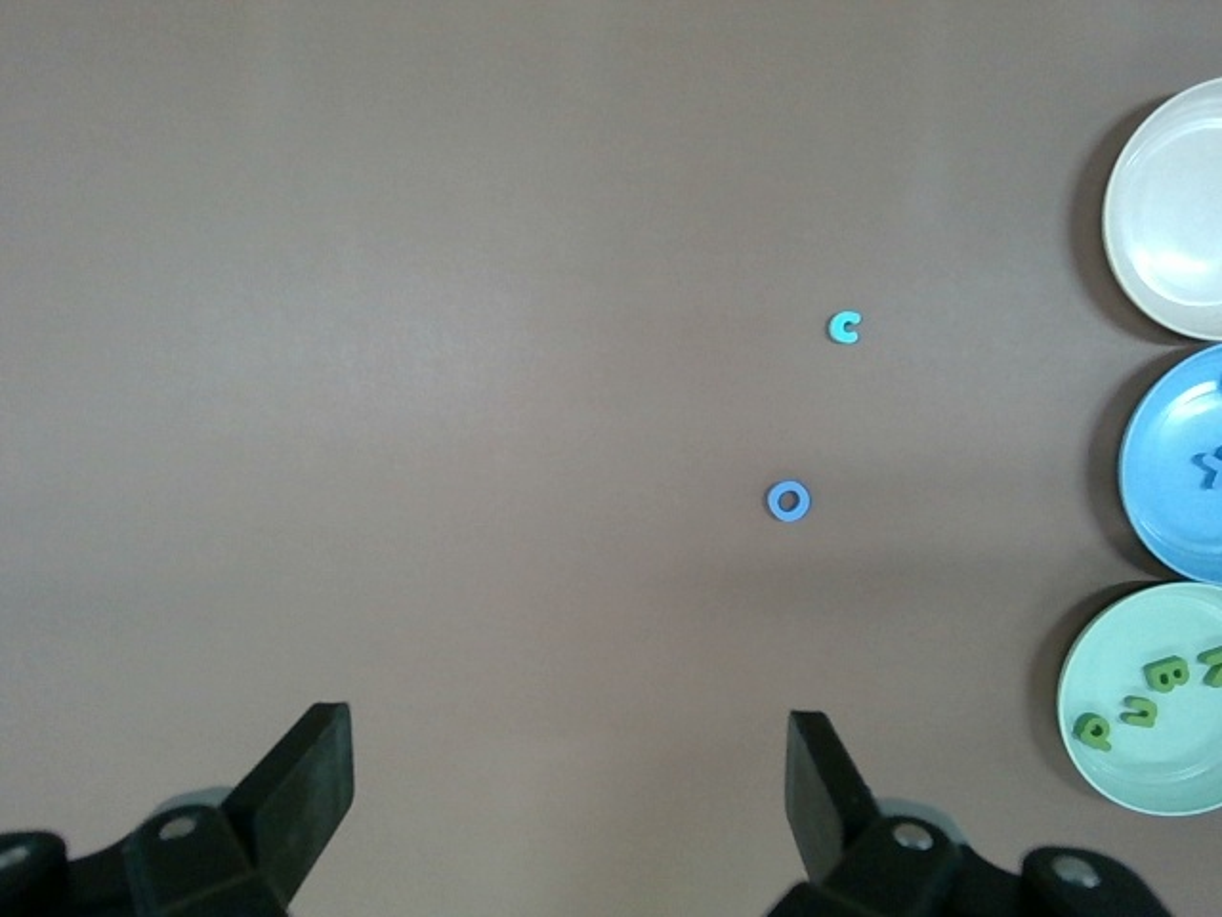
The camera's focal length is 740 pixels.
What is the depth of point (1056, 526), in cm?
61.3
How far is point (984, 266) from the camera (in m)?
0.593
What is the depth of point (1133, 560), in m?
0.616
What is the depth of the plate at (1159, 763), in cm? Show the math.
Physical size ≈ 18.5 cm
Edge pixels: (1139, 593), (1139, 810)
Size in the image = 810 - 593 = 217 px
Distance = focal length * physical size / size in the image = 740 * 18.5 / 217 = 63.1 cm
